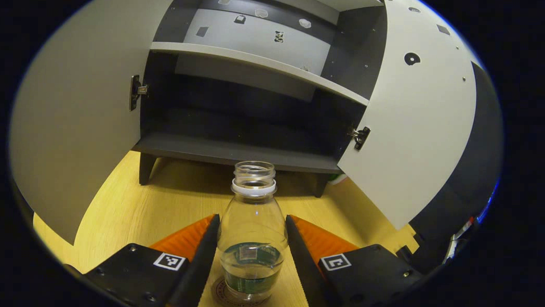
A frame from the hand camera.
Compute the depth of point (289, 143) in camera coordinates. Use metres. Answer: Approximately 0.399m.
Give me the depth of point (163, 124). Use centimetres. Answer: I'd estimate 29.4cm.
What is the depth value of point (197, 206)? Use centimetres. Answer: I'd say 28.4cm.
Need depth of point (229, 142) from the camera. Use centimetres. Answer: The depth is 31.9cm.
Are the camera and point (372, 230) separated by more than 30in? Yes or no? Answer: No
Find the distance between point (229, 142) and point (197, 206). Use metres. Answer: approx 0.160m
